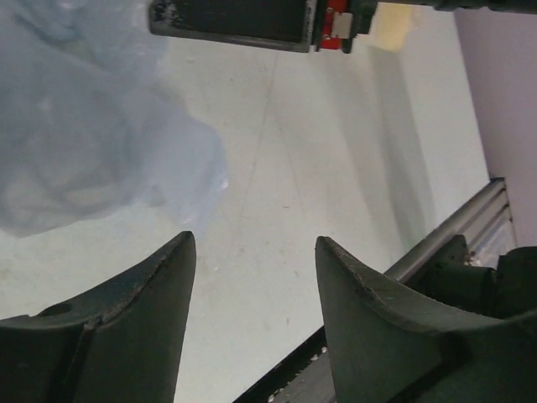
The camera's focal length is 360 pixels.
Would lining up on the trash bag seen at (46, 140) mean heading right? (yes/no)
no
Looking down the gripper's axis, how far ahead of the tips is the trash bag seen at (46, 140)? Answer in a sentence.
The approach depth from the fingertips to the trash bag seen at (46, 140) is about 73 mm.
